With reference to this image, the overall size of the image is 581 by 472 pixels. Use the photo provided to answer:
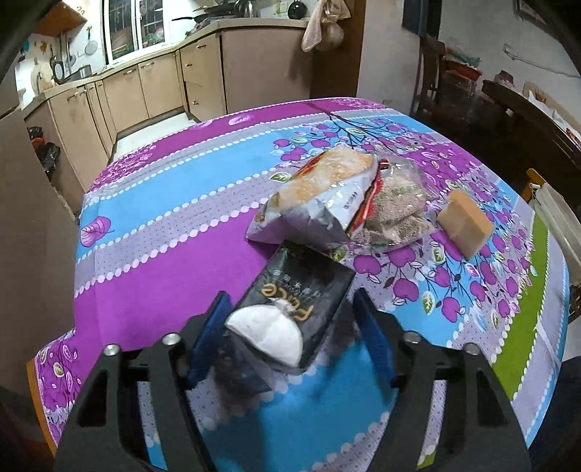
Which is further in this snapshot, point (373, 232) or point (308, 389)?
point (373, 232)

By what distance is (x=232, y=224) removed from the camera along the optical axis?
0.525 feet

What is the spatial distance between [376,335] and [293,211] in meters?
0.064

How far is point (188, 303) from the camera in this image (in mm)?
120

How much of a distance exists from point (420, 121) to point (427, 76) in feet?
1.207

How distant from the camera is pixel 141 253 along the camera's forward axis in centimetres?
14.0

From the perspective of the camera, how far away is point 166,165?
216mm

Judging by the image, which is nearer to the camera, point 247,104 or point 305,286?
point 305,286

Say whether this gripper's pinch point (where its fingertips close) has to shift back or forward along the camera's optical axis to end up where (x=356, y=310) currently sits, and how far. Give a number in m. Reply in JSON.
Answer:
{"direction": "back", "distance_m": 0.021}

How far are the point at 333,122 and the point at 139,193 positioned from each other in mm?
279

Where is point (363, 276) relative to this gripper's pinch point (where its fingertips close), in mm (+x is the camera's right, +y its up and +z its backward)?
(46, 11, -7)

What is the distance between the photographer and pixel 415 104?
3.903ft

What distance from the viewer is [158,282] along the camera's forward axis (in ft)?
0.416

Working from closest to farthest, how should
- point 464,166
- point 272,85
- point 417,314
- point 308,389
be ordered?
1. point 308,389
2. point 417,314
3. point 464,166
4. point 272,85

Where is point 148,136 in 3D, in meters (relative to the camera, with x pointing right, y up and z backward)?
(-1.312, 0.949, -1.558)

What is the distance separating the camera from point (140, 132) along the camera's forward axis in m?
1.656

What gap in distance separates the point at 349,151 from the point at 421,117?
65.77 inches

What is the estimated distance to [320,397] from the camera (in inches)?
3.57

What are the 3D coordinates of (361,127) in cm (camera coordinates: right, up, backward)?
(10.4, 16.9, -29.1)

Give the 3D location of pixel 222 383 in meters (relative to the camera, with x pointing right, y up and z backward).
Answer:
(-0.036, -0.074, -0.093)

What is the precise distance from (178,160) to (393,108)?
142.0cm

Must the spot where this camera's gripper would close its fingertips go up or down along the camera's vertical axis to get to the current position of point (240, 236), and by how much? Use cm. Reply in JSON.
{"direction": "up", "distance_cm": 3.8}

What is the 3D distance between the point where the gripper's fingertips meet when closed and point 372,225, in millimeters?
72

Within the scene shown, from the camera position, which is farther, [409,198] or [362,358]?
[409,198]

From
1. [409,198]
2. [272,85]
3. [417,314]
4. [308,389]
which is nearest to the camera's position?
[308,389]

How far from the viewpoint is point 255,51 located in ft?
2.455

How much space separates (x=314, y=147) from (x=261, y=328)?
210 millimetres
